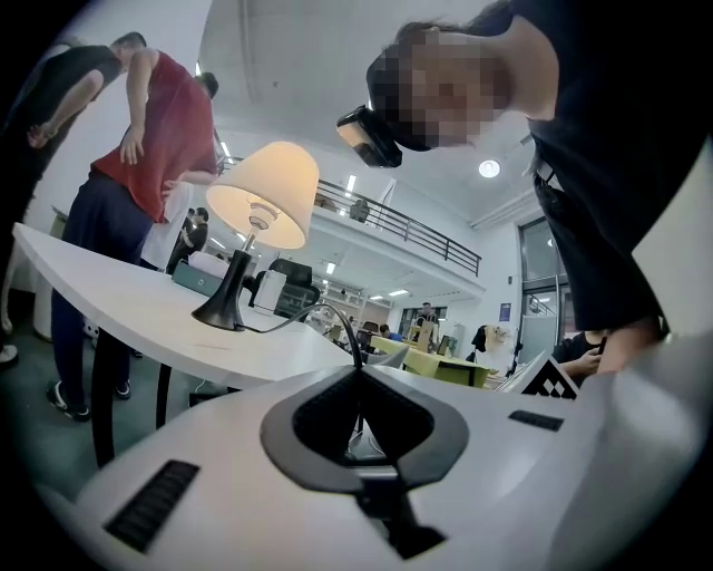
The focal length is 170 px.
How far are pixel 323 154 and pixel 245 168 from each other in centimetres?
521.9

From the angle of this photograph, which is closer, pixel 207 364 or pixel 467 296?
pixel 207 364

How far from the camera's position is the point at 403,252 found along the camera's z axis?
3672 mm

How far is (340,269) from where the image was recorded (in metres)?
4.837

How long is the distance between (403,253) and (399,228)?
687 mm

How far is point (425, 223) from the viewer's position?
13.672ft

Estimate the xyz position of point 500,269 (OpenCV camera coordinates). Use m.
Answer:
(3.810, -0.448, 3.666)

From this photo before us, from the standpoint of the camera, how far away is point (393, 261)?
3.733 meters

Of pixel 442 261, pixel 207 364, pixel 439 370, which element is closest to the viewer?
pixel 207 364

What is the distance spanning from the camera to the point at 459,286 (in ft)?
13.035

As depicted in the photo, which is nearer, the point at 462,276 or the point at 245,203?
the point at 245,203

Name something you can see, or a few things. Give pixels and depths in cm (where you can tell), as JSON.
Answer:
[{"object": "cord", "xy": [309, 308]}, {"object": "white table", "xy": [124, 296]}, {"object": "lit lamp", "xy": [264, 195], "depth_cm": 20.0}]

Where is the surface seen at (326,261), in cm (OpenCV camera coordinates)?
(-85.1, -70.5, 472.9)

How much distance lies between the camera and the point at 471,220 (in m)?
4.629

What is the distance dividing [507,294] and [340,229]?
4.267 meters

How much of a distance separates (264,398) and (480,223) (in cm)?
606.0

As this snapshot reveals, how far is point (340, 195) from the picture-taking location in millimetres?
3813

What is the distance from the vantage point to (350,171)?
14.149ft
